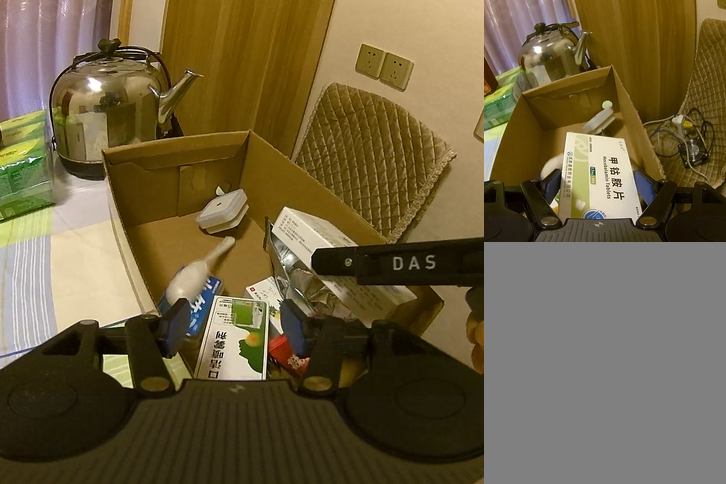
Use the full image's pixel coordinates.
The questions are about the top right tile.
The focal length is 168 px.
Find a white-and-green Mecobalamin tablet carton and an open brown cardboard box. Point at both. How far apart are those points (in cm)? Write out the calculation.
White-and-green Mecobalamin tablet carton: at (599, 174), depth ≈ 12.7 cm
Open brown cardboard box: at (520, 139), depth ≈ 29.8 cm
Offset across the image ≈ 15.1 cm
Depth offset = 29.8 − 12.7 = 17.1 cm
Straight-line distance = √(offset across the image² + depth offset²) = √(15.1² + 17.1²) = 22.8 cm
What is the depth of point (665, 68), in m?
0.623
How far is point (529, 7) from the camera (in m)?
0.979
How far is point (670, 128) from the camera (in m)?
0.708
